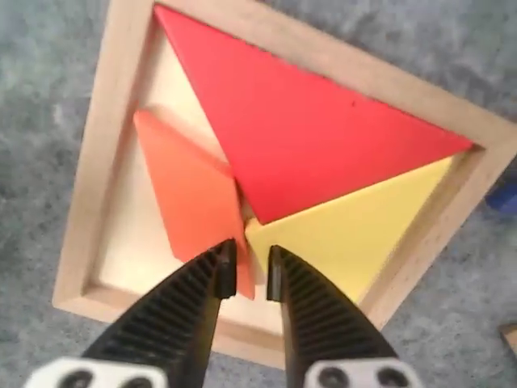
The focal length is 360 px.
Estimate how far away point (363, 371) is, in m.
0.074
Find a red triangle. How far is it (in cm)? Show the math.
Location: (304, 141)
Endpoints: (254, 210), (313, 74)
Apparent span = sqrt((313 - 254)^2 + (210 - 74)^2) = 148 px
Physical span: about 4.4 cm
Depth = focal length * physical span / apparent span = 360 * 4.4 / 148 = 10.7 cm
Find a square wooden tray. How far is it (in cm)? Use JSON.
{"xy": [115, 255], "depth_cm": 13.1}
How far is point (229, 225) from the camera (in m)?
0.119
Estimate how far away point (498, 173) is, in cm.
10.9
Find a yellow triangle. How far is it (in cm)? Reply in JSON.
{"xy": [347, 234], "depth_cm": 12.2}
